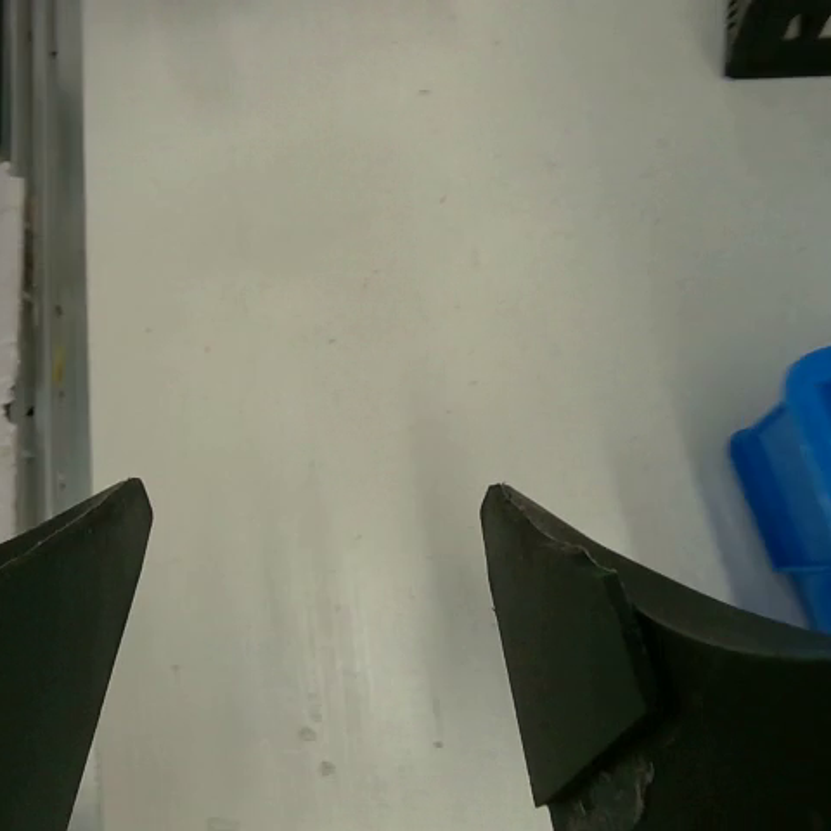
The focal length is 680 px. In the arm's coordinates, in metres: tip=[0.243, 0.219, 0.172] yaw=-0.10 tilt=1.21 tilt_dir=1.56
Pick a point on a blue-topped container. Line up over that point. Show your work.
Blue-topped container: at (818, 459)
Where the gripper would land: (408, 570)
Error right in the picture ~ 0.129 m
Error up in the picture ~ 0.020 m
Picture right, in the arm's axes = (cos(yaw), sin(yaw)) = (cos(-0.10), sin(-0.10)) = (0.995, -0.100)
Picture up, in the arm's axes = (-sin(yaw), cos(yaw)) = (0.100, 0.995)
Move = error right * picture right + error up * picture up = 0.129 * (0.995, -0.100) + 0.020 * (0.100, 0.995) = (0.130, 0.007) m
Target = tip + move = (0.243, 0.219) + (0.130, 0.007) = (0.373, 0.226) m
Distance to move = sqrt(0.130**2 + 0.007**2) = 0.130 m
Lined up to begin with (within 0.02 m)? 0.130 >= 0.02, so no
